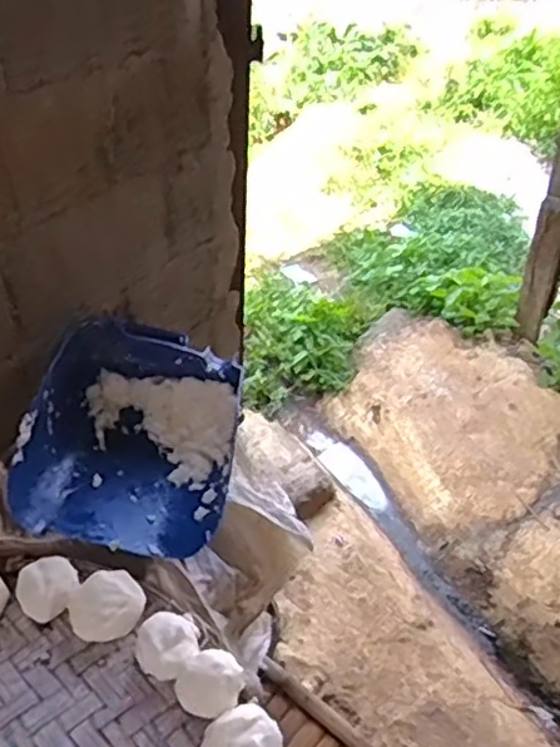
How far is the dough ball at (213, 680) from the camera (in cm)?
85.9
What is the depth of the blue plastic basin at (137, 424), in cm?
108.3
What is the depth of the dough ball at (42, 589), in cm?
93.7
